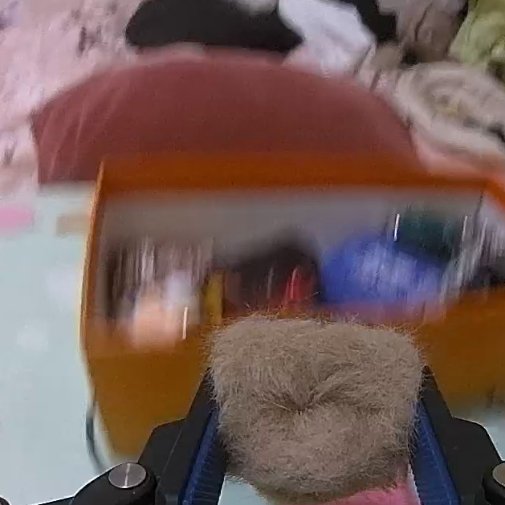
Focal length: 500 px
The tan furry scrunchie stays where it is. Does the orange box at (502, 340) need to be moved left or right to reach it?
left

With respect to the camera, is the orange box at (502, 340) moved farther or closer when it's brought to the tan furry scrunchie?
closer

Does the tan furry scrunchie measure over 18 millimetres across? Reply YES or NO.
YES

